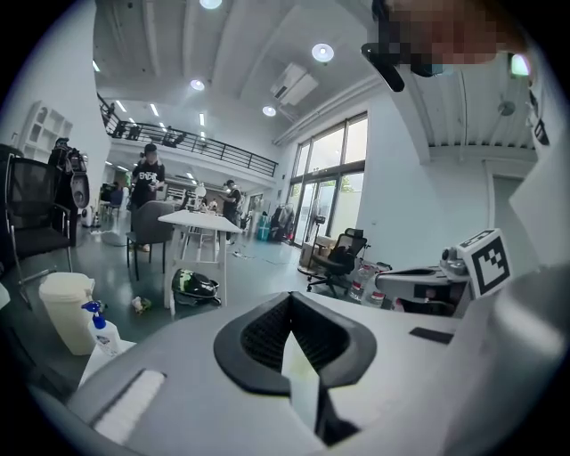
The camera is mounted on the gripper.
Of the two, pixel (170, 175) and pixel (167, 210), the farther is pixel (170, 175).
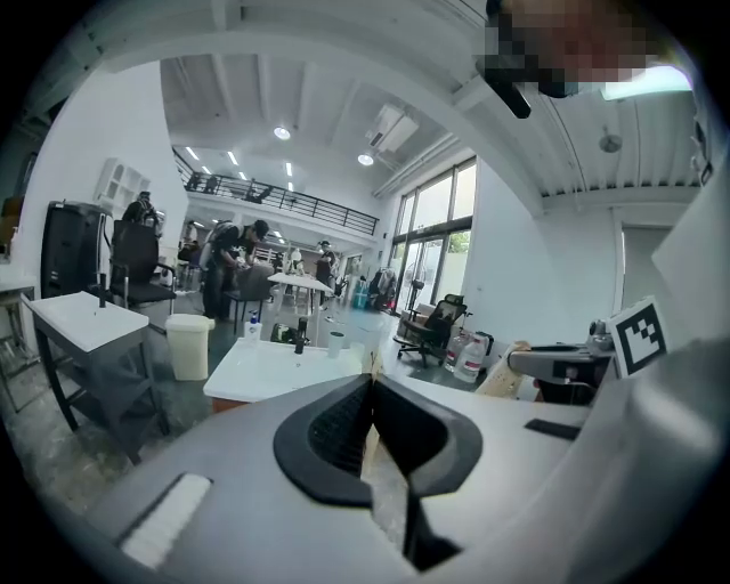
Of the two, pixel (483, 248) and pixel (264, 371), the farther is pixel (483, 248).
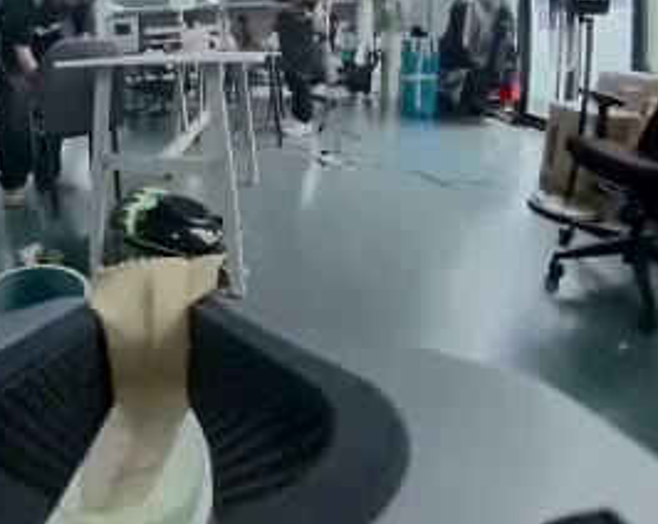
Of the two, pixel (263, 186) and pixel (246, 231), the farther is pixel (263, 186).
